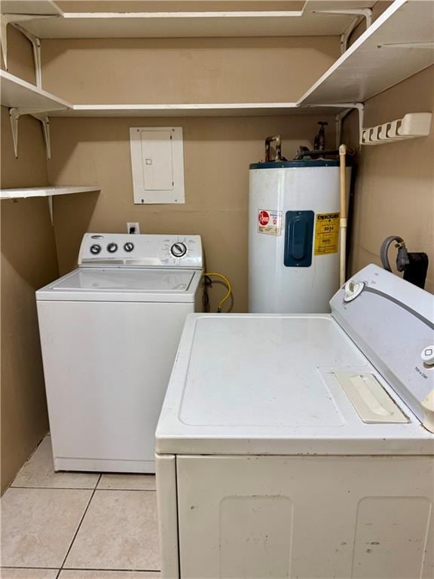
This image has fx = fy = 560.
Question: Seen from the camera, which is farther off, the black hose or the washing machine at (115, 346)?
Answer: washing machine

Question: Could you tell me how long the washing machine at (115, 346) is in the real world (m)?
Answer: 1.13

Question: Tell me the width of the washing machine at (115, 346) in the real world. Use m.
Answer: 0.64

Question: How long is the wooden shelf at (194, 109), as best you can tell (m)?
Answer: 1.48

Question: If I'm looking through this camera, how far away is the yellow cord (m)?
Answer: 3.25

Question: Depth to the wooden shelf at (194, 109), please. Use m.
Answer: 2.81

